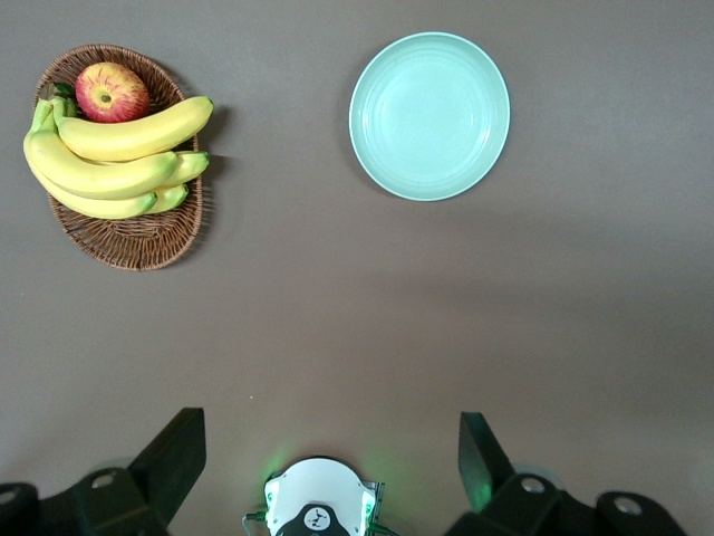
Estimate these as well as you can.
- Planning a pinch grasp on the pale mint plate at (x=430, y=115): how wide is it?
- ~7.9 in
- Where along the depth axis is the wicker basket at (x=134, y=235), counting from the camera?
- ~23.6 in
